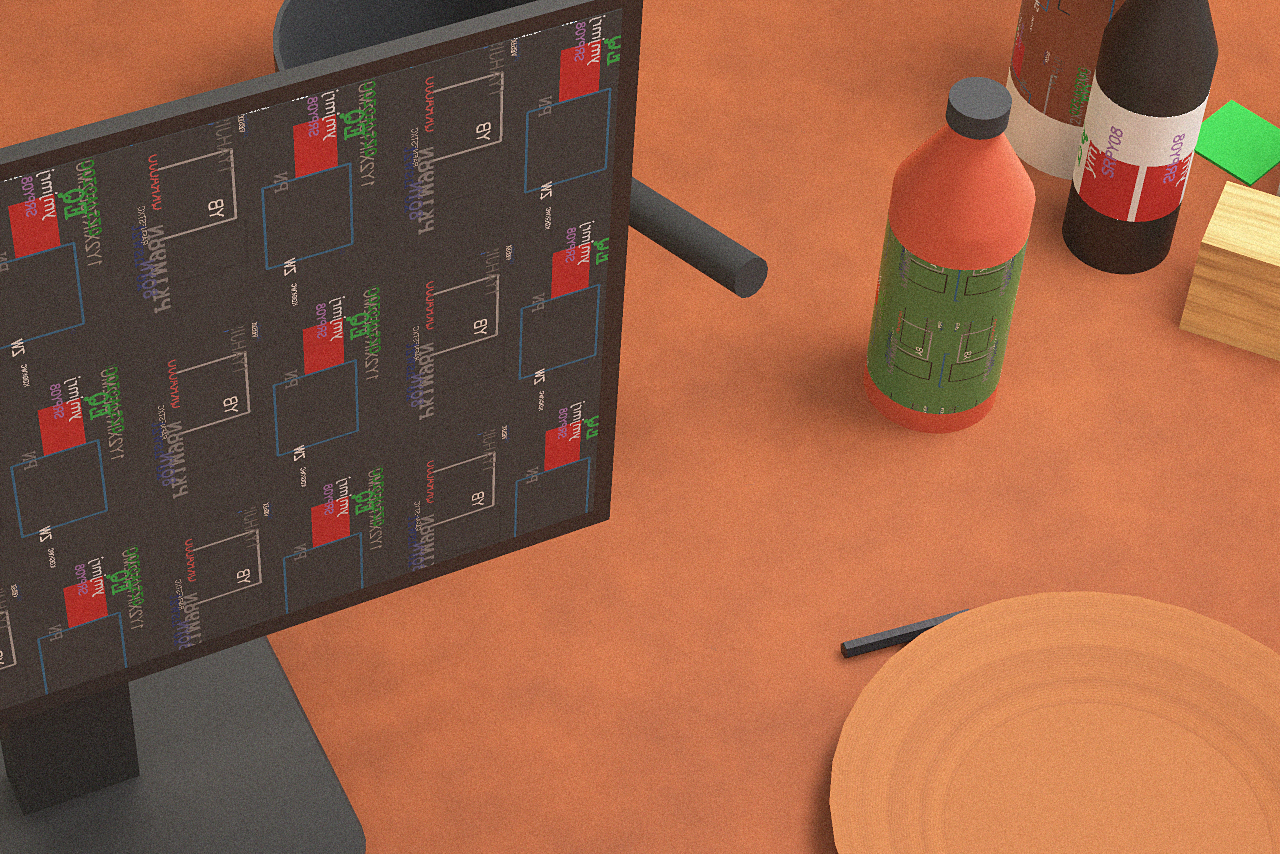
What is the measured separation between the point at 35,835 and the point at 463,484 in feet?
0.83

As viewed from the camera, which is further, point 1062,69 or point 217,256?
point 1062,69

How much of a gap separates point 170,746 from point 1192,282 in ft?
1.93

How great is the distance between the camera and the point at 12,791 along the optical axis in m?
1.40

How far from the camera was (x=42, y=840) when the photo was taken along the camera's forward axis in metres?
1.38

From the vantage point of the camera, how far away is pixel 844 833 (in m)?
1.39

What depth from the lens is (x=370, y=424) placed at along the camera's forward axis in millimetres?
1287

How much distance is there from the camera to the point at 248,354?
4.012 ft

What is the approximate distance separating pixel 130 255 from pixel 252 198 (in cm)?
5.1

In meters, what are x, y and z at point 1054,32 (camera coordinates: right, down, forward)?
(0.223, -0.212, 1.651)

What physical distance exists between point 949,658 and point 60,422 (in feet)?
1.55

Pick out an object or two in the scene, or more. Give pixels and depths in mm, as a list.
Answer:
- bottle [950,268]: 1495 mm

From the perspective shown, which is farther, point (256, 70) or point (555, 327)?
point (256, 70)

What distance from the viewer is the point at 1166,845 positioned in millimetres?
1415

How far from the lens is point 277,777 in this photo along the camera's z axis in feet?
4.62

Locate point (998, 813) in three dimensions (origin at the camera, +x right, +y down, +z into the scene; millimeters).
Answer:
(166, 179, 1423)

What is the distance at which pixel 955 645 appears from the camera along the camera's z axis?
4.823 ft

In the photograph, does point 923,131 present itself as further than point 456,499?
Yes
